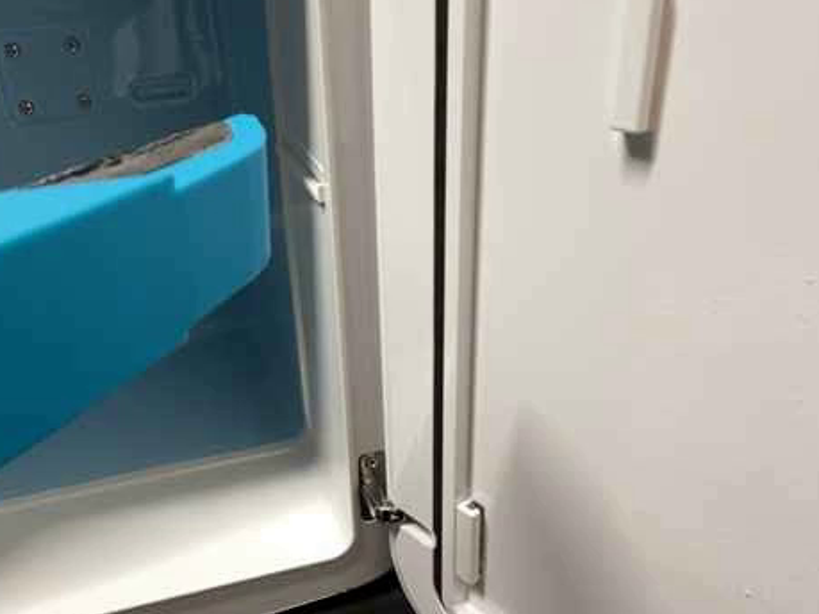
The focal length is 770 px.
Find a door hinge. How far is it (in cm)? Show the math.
Pixel: (379, 509)
Edge pixels: (375, 452), (383, 521)
Size in pixels = sqrt((383 - 375)**2 + (521 - 452)**2) = 69 px
Real size ~ 2.8 cm
Depth = focal length * real size / size in pixels = 770 * 2.8 / 69 = 31.2 cm
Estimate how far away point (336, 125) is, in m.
0.255
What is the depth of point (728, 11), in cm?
15.9
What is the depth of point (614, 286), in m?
0.201
